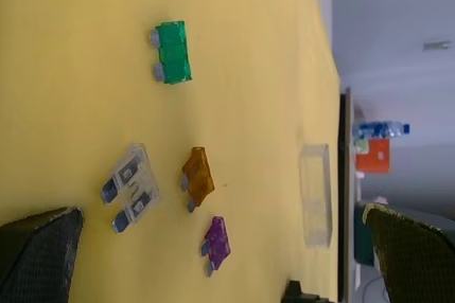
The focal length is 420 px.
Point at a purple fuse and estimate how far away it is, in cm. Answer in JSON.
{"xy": [215, 244], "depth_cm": 16.8}
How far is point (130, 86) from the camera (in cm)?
11.6
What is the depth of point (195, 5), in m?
0.16
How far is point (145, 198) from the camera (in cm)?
11.8
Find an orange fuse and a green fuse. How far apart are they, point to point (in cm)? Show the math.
Orange fuse: pixel (197, 176), depth ≈ 15.2 cm
Green fuse: pixel (173, 51), depth ≈ 13.3 cm
Difference in the image plane ≈ 4.0 cm
Depth difference = 15.2 - 13.3 = 1.9 cm
Straight-line distance = √(difference in the image plane² + depth difference²) = √(4.0² + 1.9²) = 4.4 cm
